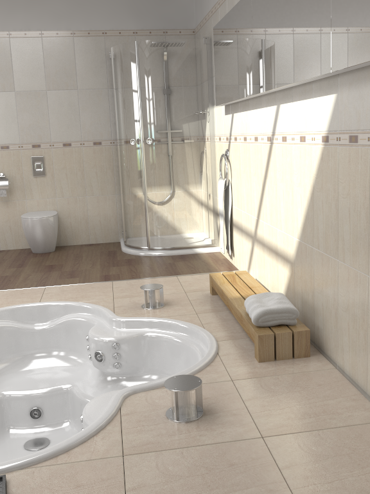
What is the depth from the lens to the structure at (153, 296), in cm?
369.8
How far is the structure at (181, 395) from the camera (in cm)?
224.6
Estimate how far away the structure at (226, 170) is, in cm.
469.5
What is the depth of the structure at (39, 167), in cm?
576.9
